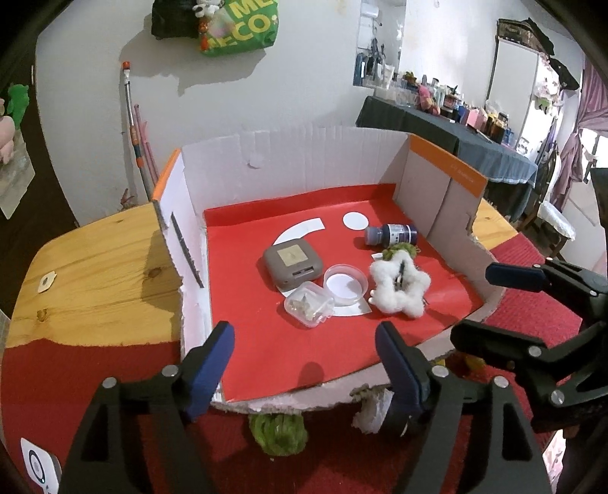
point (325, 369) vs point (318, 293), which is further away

Point (318, 293).

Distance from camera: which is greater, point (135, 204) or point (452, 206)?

Point (135, 204).

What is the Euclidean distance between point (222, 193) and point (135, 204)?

About 123.3 cm.

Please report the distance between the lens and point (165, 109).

About 77.4 cm.

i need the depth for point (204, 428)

About 12.8 cm.

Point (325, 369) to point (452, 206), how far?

About 21.8 cm.

